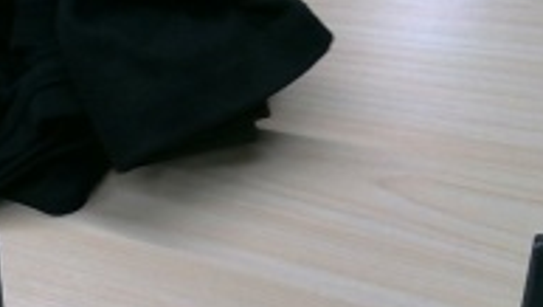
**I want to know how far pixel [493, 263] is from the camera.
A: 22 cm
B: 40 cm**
A

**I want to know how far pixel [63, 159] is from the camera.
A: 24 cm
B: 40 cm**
A

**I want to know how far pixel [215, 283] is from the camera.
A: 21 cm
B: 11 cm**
A

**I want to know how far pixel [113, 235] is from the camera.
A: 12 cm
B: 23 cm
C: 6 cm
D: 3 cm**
B

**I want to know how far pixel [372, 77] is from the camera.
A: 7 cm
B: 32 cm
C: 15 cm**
B

